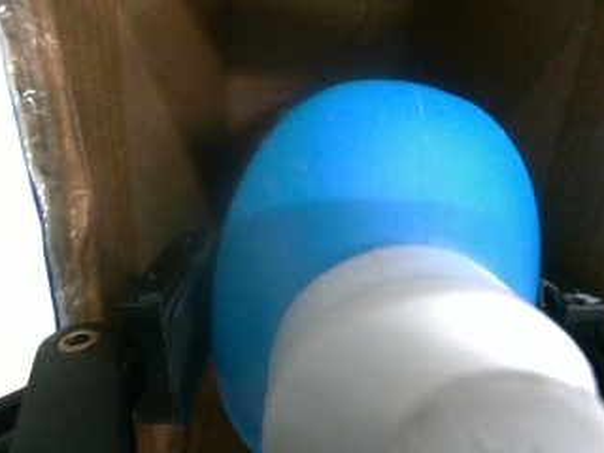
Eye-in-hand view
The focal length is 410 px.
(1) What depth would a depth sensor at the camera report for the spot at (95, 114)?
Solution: Approximately 0.062 m
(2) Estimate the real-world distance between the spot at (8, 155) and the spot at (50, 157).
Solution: Approximately 0.217 m
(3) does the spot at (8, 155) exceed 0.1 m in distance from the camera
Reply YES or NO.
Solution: YES
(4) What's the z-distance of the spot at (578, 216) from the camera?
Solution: Approximately 0.070 m
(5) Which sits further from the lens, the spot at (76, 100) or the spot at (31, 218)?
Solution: The spot at (31, 218)
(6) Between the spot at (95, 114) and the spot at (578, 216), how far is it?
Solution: Approximately 0.081 m
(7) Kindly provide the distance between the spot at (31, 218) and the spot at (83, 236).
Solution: Approximately 0.221 m
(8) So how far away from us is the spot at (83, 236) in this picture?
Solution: Approximately 0.063 m
